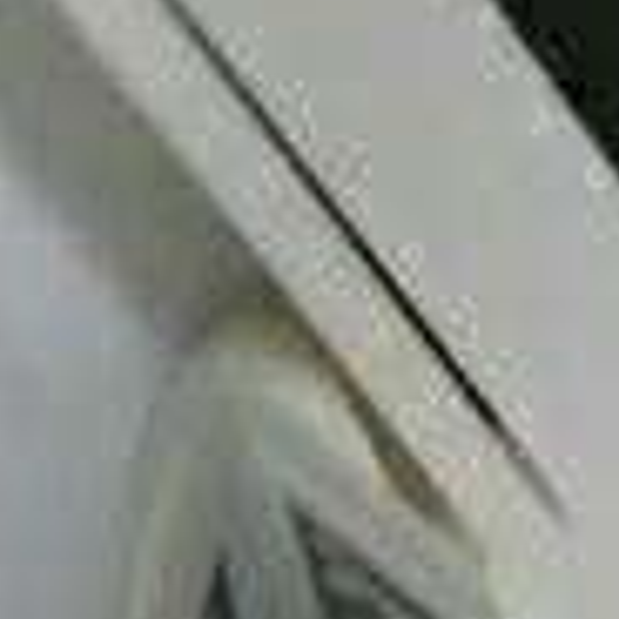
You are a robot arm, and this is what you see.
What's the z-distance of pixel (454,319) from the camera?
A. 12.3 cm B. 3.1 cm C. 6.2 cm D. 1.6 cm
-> A.
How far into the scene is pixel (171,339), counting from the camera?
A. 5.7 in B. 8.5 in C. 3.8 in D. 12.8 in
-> A.
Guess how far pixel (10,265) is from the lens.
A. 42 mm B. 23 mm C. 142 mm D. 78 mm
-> C.
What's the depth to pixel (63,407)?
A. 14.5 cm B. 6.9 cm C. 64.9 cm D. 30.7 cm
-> A.
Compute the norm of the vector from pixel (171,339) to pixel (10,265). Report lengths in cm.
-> 2.2 cm
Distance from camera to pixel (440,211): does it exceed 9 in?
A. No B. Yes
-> A.
